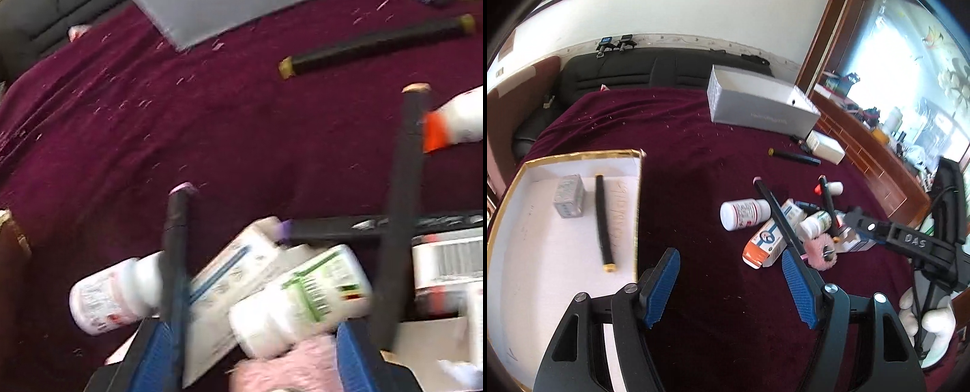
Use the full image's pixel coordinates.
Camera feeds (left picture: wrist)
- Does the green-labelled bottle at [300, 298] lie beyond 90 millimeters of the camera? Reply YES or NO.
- YES
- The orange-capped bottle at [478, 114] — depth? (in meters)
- I'd estimate 0.193 meters.
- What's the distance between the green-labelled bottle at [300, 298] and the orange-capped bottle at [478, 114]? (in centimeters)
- That's roughly 13.4 centimeters.
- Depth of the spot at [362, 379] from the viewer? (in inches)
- 3.2 inches, roughly.
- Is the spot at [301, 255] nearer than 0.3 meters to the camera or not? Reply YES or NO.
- YES
